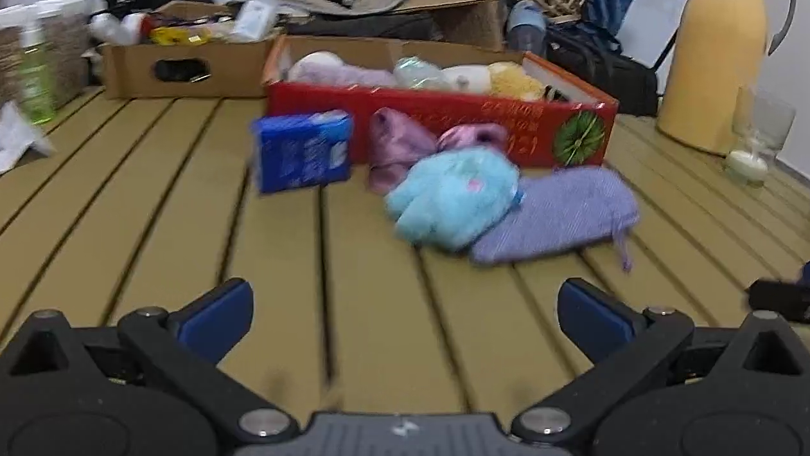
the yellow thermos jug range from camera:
0.521 m
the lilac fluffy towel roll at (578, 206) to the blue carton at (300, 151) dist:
0.205 m
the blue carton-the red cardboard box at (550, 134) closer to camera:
the blue carton
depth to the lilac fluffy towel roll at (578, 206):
0.326 m
